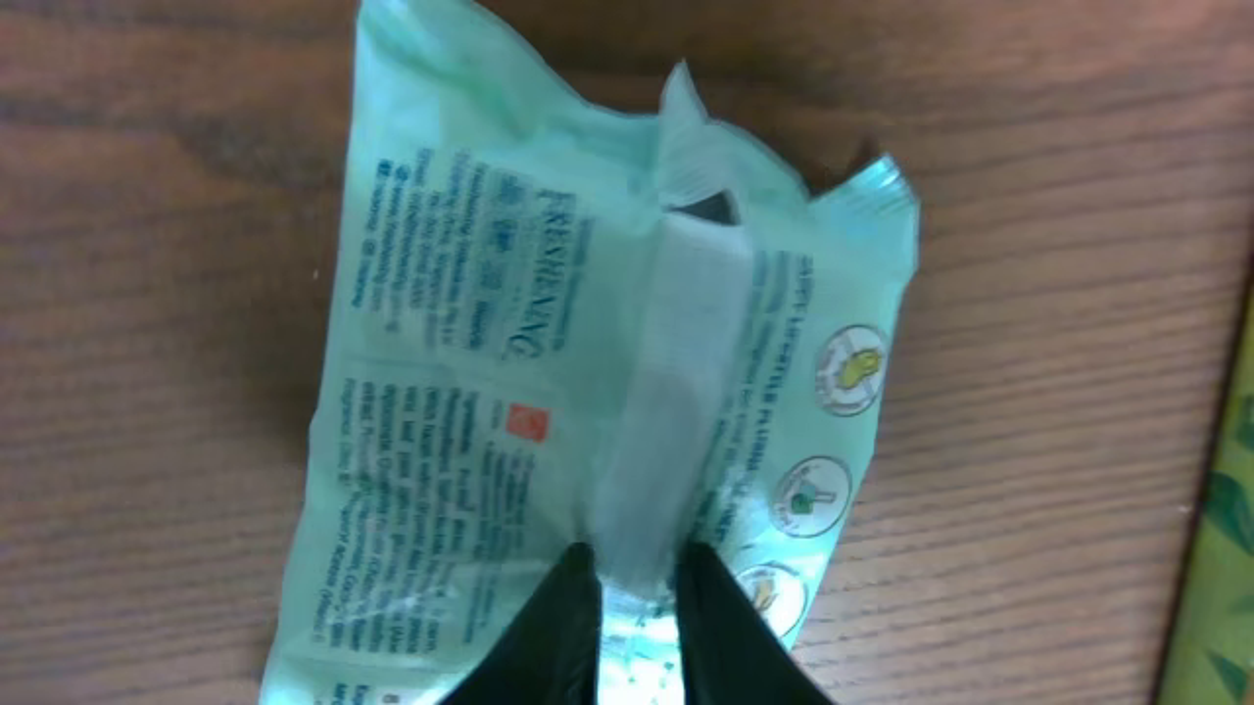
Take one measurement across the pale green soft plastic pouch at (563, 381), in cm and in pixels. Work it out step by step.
Real span ≈ 8.5 cm
Edges: (327, 347), (874, 426)
Span in pixels = sqrt((874 - 327)^2 + (426 - 347)^2) = 553 px
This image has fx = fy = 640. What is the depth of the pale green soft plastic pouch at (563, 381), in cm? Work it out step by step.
Depth = focal length * real span / span in pixels = 640 * 8.5 / 553 = 9.8 cm
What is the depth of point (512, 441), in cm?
9.8
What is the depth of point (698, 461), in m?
0.092
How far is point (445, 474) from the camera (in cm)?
10.0
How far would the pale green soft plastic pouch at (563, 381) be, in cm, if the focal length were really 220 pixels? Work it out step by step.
Depth = focal length * real span / span in pixels = 220 * 8.5 / 553 = 3.4 cm
